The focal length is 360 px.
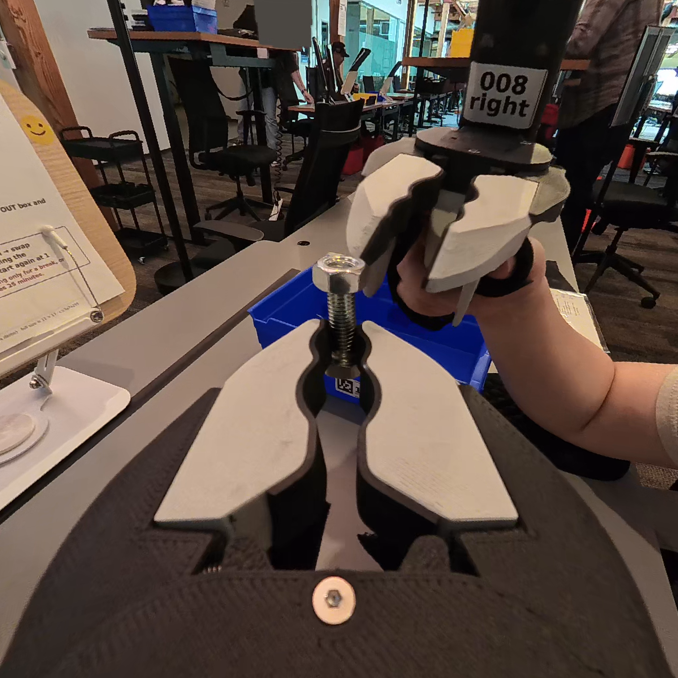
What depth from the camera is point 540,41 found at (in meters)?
0.173

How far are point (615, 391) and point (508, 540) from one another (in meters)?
0.367

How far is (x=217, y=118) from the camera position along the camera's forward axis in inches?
105.29

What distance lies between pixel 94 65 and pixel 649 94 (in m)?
5.393

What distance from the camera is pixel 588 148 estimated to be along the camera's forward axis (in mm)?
1821

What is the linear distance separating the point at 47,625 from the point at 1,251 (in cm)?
39.5

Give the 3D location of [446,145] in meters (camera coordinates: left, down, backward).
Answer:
(-0.056, -0.100, -0.190)

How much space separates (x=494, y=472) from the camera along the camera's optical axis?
0.071 m

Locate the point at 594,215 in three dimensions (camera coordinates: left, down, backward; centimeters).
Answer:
(-119.1, -56.7, -167.7)

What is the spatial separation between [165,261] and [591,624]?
9.117 feet

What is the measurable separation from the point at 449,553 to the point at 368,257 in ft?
0.335

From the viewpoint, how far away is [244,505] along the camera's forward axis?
0.066 metres

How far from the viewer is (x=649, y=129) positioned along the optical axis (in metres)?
4.172

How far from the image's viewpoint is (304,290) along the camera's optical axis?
0.566 meters

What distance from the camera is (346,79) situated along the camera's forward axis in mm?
4145

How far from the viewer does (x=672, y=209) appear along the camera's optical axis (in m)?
1.809

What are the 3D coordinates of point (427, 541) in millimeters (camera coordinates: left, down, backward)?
(-15, 34, -59)
